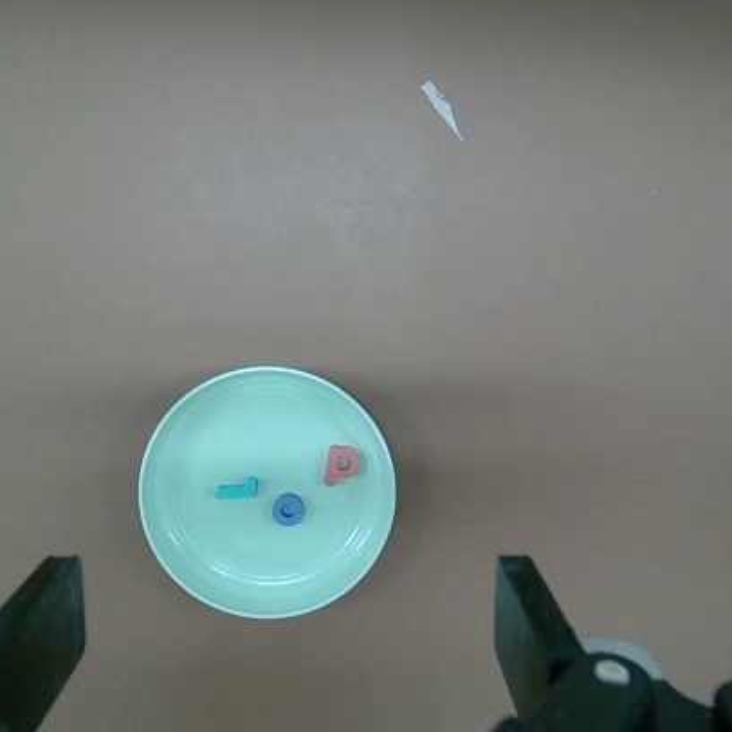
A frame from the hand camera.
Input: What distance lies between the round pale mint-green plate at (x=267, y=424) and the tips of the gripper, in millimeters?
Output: The gap is 397 millimeters.
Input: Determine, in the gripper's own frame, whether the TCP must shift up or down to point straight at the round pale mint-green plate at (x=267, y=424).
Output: Go down.
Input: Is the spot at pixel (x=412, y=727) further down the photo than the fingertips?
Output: Yes.
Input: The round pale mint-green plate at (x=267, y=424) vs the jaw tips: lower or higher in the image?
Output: The round pale mint-green plate at (x=267, y=424) is higher in the image.
